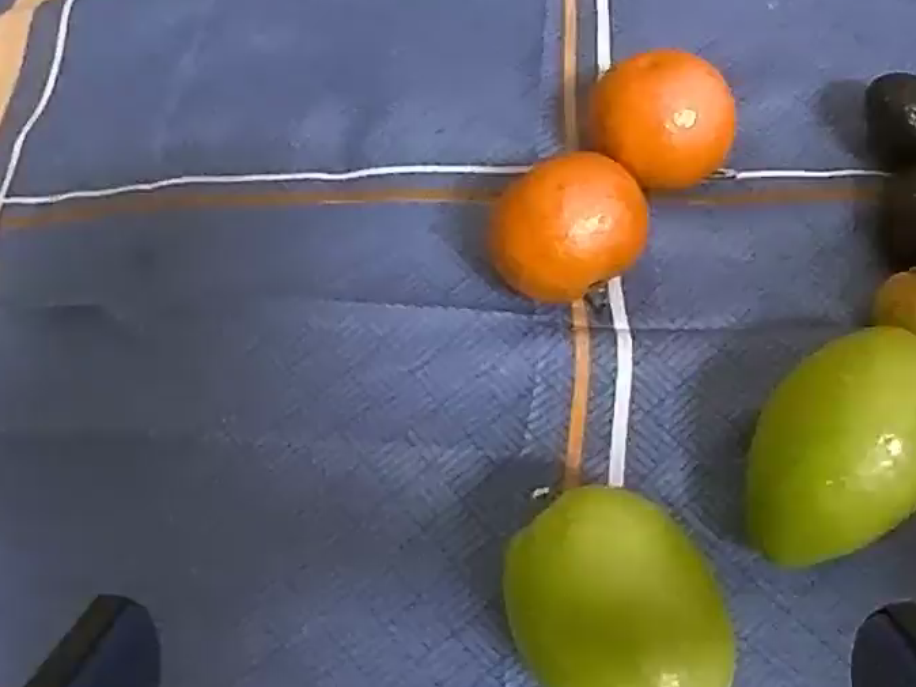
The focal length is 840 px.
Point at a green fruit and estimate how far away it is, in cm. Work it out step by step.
Location: (616, 612)
Edge pixels: (540, 685), (699, 551)
Size in the image = sqrt((699 - 540)^2 + (685 - 551)^2) = 208 px
Real size: about 3.8 cm
Distance = focal length * real size / size in the image = 840 * 3.8 / 208 = 15.3 cm
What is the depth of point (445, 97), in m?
0.23
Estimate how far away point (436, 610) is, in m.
0.18
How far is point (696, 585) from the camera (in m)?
0.14
